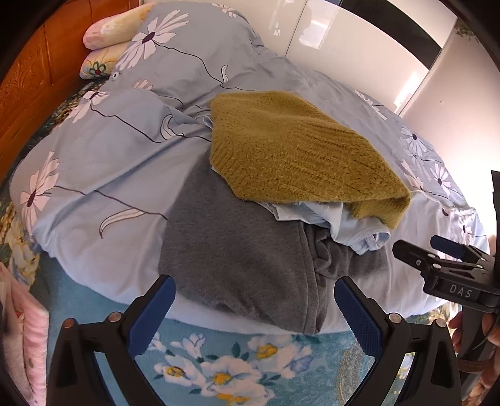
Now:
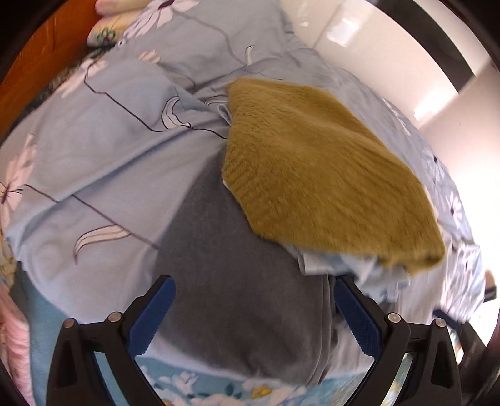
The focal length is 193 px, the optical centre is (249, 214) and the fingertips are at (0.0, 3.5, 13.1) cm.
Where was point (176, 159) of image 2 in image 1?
[175, 158]
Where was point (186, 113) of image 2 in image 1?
[179, 127]
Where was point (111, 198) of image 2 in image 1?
[128, 190]
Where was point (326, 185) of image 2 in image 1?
[281, 152]
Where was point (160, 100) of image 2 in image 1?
[157, 118]
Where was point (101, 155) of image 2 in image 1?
[117, 160]
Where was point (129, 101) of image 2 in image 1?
[134, 120]
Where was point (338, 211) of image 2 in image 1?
[294, 169]
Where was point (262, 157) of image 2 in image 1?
[235, 143]
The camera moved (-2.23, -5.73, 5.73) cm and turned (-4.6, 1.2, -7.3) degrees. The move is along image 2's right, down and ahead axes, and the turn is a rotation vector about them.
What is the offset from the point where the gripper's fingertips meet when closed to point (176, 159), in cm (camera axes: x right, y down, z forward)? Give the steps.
In image 1: (175, 158)
Lens distortion: too large to triangulate
Estimated depth ≈ 21.1 cm
Right of the camera ≈ -8.8 cm
Down from the camera ≈ -6.6 cm
From the fingertips = (right, down, depth) − fingertips = (-8.8, -6.6, 21.1) − (0.0, 3.5, 13.1) = (-8.8, -10.1, 8.0) cm
Between the fingers? no
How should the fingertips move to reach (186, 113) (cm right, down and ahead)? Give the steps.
In image 1: (179, 127)
Lens distortion: too large to triangulate
Estimated depth ≈ 23.6 cm
Right of the camera ≈ -9.1 cm
Down from the camera ≈ -14.3 cm
From the fingertips = (right, down, depth) − fingertips = (-9.1, -14.3, 23.6) − (0.0, 3.5, 13.1) = (-9.1, -17.8, 10.5) cm
Between the fingers? no
